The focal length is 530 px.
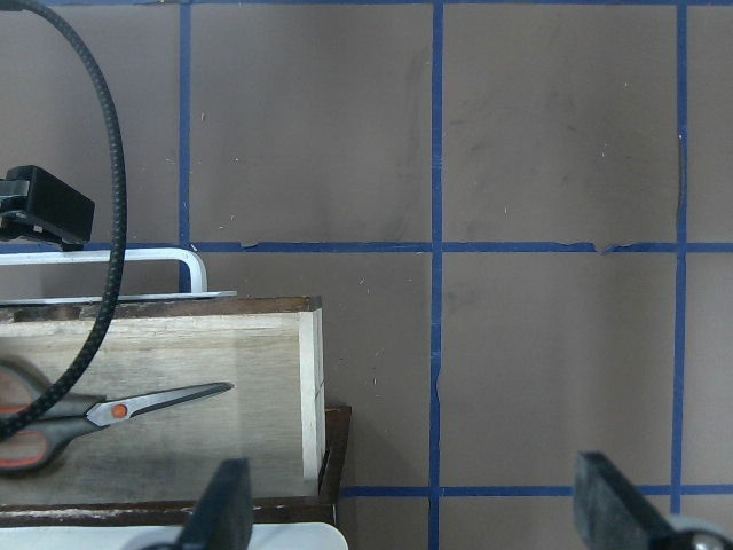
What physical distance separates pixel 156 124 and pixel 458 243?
0.312m

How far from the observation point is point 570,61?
1.674 ft

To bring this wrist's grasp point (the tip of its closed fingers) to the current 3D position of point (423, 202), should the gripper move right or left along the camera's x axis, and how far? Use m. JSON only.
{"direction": "right", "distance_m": 0.041}

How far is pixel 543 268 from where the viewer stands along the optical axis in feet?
1.691

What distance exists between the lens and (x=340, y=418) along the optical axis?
48.8 centimetres

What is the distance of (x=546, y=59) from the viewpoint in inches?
20.07

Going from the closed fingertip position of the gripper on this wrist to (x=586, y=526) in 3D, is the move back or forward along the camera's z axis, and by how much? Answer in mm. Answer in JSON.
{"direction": "back", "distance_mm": 23}

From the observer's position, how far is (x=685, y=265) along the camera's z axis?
51.6 cm

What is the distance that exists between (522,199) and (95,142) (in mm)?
414

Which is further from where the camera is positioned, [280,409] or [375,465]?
[375,465]

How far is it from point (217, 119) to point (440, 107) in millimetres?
214

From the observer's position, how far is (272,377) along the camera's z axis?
1.268ft

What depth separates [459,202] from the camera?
51.3 cm

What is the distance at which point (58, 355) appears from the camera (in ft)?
1.244

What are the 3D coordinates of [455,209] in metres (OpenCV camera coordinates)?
(0.084, -0.065, 0.513)

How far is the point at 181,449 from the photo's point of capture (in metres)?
0.387

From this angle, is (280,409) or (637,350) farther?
(637,350)

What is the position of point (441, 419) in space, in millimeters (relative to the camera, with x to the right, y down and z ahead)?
(72, 139, 519)

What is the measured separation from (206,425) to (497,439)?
282 mm

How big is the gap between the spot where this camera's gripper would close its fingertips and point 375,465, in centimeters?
38.0

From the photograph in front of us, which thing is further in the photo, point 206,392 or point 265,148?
point 265,148

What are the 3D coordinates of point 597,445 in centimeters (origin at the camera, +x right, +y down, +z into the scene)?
(22.5, 16.5, 52.0)

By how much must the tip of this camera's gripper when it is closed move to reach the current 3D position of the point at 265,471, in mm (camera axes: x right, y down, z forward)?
(-87, 84, 226)

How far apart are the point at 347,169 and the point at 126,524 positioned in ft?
1.125

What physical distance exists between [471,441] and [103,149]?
0.453 m
